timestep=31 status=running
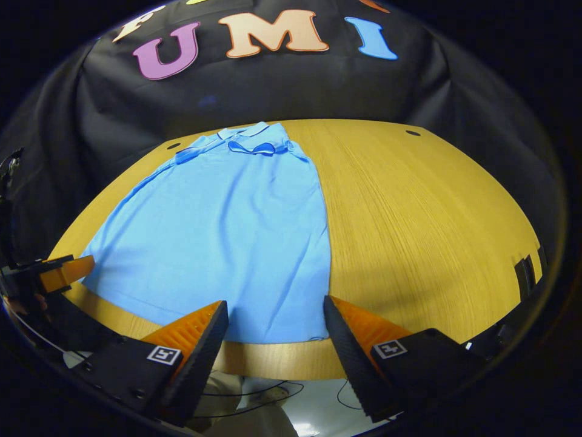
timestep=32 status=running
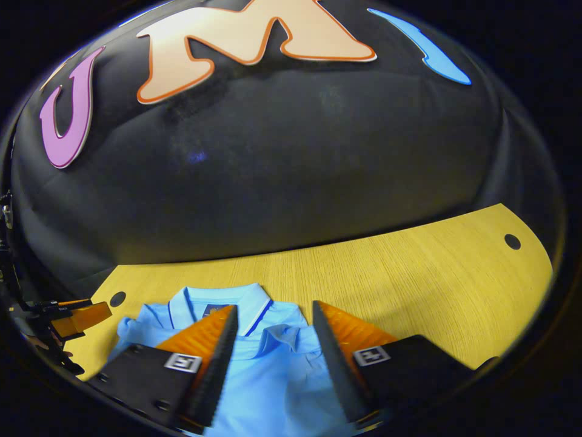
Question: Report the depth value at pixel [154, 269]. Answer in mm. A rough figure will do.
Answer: approximately 357 millimeters

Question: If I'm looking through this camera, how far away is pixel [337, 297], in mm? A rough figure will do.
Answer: approximately 231 millimeters

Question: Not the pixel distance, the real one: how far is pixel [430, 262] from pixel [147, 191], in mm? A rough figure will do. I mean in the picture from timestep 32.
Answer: approximately 471 millimeters

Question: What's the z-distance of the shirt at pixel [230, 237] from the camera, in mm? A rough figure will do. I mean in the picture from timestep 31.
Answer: approximately 205 millimeters

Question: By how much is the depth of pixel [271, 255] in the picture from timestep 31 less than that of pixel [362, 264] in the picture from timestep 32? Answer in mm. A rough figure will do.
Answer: 91 millimeters

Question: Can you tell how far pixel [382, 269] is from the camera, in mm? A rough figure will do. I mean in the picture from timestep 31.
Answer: approximately 159 millimeters

